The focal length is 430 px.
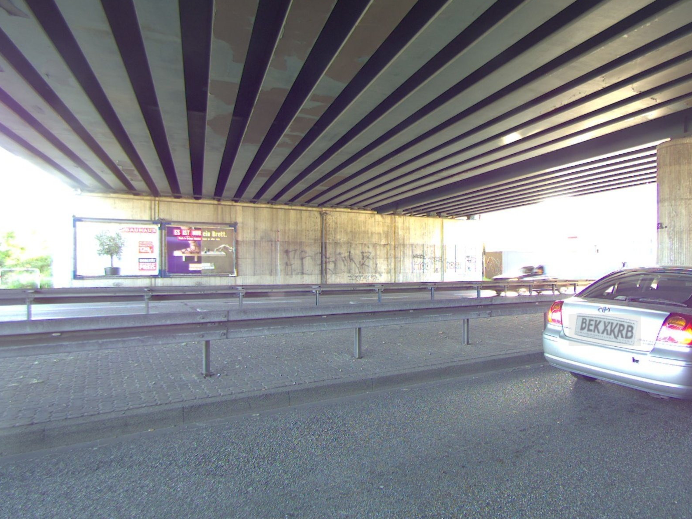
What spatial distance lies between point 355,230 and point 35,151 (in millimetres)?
17164

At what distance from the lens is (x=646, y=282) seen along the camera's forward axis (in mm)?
4191

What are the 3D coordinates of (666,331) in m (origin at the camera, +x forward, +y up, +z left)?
(3.78, -0.64, -2.94)

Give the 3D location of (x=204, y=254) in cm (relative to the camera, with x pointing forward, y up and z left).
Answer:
(2449, 27, 781)

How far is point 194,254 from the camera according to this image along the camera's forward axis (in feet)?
79.7

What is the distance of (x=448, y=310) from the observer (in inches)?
245

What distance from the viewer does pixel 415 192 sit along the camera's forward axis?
28163 millimetres

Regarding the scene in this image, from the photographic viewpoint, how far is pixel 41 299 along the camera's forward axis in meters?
9.02

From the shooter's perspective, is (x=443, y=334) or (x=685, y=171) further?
(x=685, y=171)

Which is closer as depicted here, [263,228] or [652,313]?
[652,313]

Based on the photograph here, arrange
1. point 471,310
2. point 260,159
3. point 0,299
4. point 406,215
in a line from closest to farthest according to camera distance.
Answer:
point 471,310 < point 0,299 < point 260,159 < point 406,215

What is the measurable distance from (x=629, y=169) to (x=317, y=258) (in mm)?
17397

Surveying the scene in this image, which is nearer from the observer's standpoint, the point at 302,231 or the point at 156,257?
the point at 156,257

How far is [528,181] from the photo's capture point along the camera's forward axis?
68.3 feet

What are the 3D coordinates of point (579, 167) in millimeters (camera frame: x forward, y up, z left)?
(18147, 3839, -10101)

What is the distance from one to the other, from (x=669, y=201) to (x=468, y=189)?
13.0 m

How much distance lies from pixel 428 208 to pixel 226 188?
14.7m

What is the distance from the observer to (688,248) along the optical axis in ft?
37.8

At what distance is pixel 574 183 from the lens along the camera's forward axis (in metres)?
21.8

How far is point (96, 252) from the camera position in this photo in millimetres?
22207

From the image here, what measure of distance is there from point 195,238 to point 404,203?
13773 millimetres

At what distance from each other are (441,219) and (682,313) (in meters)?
28.8

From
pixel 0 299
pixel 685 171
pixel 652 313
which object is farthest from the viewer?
pixel 685 171
